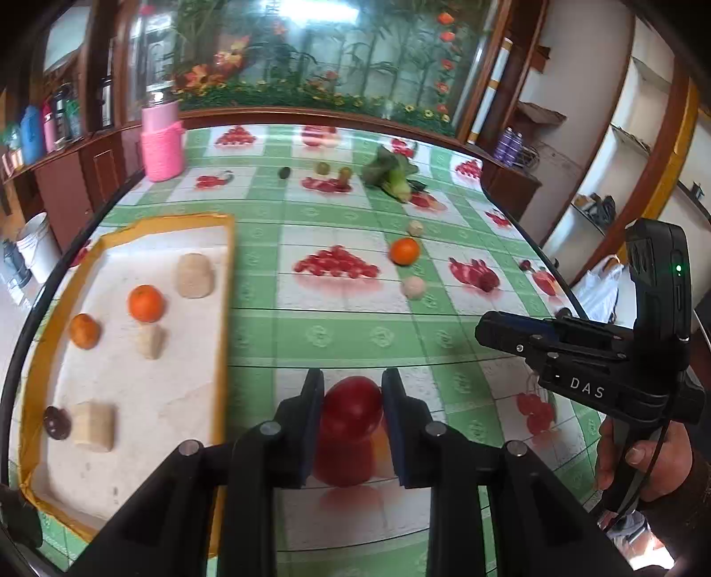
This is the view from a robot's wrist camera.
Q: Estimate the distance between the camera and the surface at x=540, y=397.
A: Roughly 236mm.
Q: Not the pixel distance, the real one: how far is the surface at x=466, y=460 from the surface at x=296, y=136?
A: Roughly 630mm.
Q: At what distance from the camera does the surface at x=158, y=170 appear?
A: Roughly 347mm.
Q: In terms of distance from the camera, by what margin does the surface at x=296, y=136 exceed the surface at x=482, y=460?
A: Roughly 445mm.
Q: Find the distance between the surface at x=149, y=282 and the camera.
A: Roughly 228mm.
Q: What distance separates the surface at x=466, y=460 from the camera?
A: Roughly 60mm.
